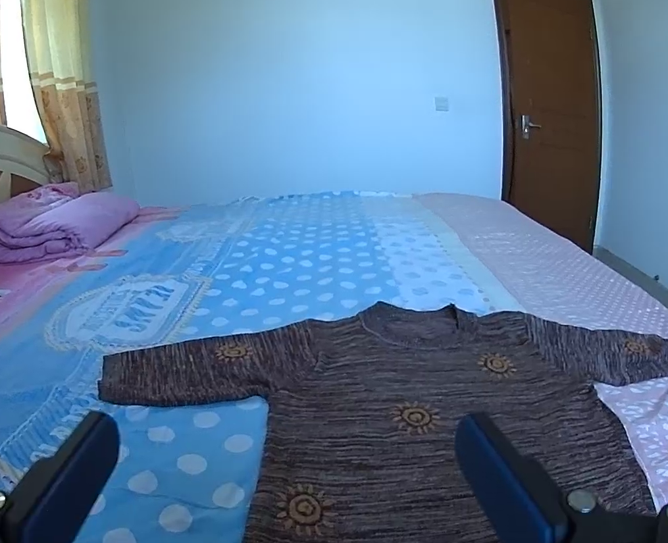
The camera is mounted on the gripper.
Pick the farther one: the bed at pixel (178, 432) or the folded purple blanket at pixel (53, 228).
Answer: the folded purple blanket
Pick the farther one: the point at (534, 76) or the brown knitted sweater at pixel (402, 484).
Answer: the point at (534, 76)
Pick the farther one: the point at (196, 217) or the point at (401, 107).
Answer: the point at (401, 107)
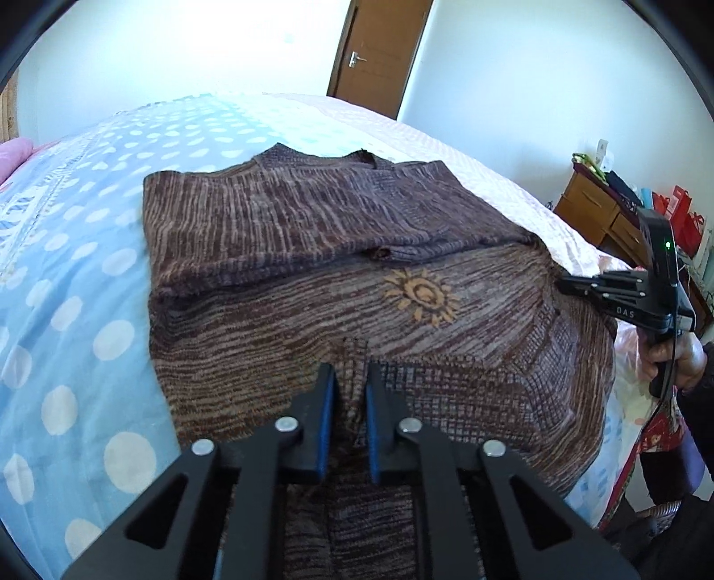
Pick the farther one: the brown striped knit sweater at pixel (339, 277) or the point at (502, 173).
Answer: the point at (502, 173)
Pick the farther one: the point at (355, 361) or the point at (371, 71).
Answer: the point at (371, 71)
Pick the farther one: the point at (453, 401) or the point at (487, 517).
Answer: the point at (453, 401)
